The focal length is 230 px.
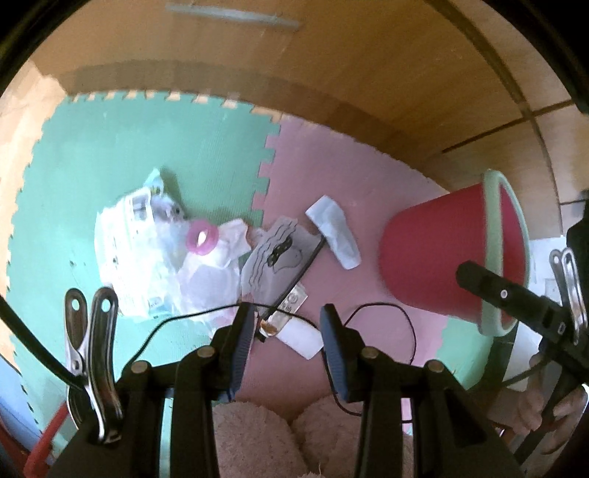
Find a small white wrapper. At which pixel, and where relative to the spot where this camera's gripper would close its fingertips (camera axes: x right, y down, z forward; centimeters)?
(300, 336), offset (2.4, 10.6, 22.2)

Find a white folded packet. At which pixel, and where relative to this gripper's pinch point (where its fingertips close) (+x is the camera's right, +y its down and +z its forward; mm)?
(333,231), offset (76, -66, 223)

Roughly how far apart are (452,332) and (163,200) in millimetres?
747

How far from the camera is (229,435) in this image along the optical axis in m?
0.219

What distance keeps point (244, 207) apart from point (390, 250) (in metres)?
0.253

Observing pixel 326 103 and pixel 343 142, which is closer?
pixel 326 103

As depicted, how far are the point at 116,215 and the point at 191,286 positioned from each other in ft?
0.471

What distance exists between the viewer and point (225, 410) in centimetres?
27.9

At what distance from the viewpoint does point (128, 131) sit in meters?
0.287

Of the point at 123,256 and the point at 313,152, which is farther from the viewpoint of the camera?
the point at 313,152

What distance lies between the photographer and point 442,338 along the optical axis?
475mm

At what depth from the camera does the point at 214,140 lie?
332 millimetres

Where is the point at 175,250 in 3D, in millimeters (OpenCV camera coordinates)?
(-141, -1, 266)

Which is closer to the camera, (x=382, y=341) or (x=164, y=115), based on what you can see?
(x=164, y=115)

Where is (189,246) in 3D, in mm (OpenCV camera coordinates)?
(-122, -6, 270)

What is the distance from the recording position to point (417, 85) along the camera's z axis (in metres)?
0.190

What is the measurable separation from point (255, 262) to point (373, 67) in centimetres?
29.9

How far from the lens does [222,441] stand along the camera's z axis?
207 millimetres

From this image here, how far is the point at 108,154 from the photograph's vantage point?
27.7cm

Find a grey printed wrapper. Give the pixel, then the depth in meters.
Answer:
(279, 253), 0.311 meters

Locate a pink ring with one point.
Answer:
[201, 237]

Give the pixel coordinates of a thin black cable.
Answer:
(412,327)

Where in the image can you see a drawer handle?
(231, 14)
